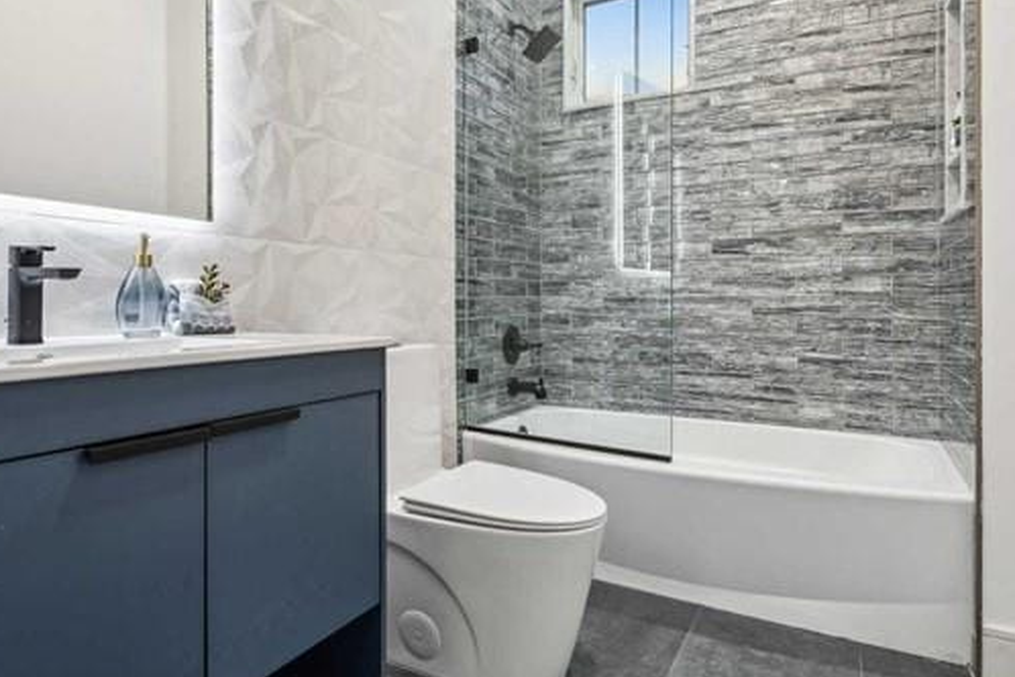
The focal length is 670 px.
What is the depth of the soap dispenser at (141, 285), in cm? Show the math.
Opposite edges: (141, 233), (141, 336)
True size ≈ 20.0 cm
Size in pixels = 336 - 233 = 103 px
Depth = focal length × true size / size in pixels = 670 × 20.0 / 103 = 130.1 cm
